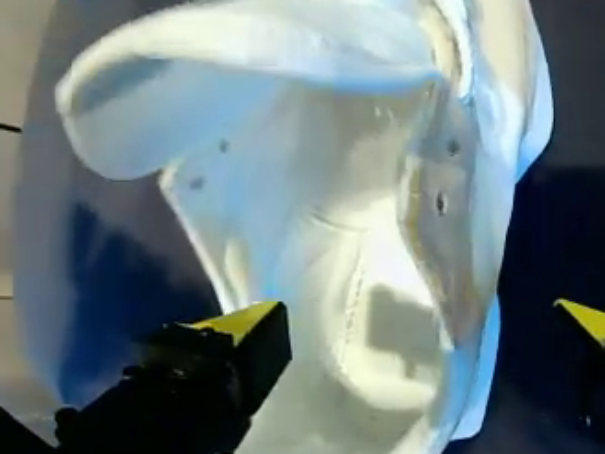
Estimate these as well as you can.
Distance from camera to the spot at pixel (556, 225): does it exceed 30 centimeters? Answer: no
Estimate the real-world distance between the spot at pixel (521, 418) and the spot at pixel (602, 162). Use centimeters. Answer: 13.6
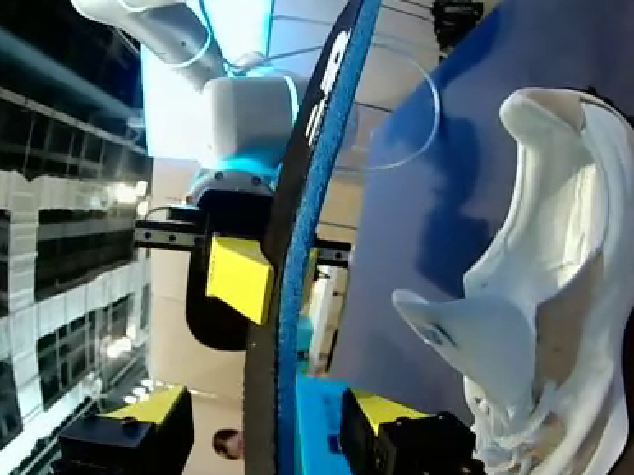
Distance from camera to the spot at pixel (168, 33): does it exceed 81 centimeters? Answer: no
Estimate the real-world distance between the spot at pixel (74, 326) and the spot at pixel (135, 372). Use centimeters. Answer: 177.3
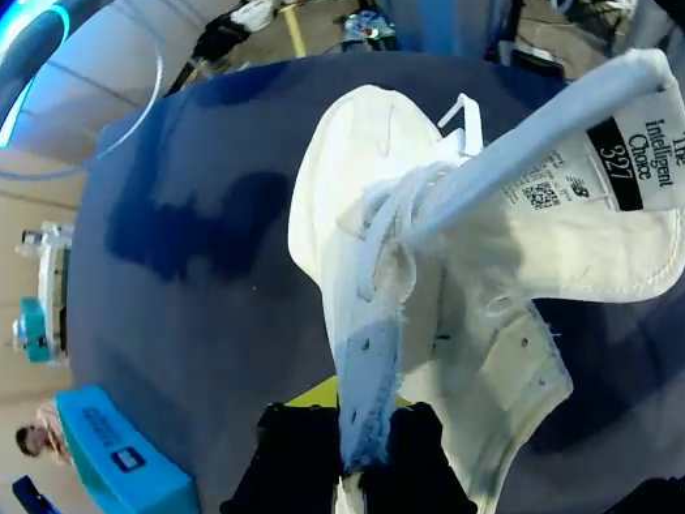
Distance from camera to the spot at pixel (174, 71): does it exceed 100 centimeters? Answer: yes
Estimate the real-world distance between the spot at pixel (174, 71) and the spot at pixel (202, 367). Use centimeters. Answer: 226.7
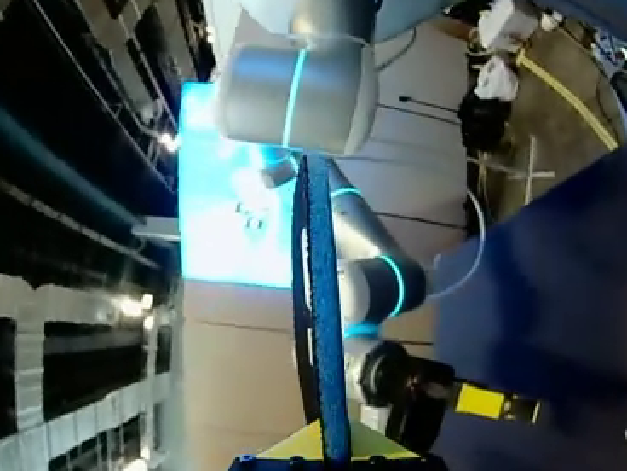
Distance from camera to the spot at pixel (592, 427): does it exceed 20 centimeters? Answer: yes
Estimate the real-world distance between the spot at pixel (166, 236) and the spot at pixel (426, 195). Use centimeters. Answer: 416.2
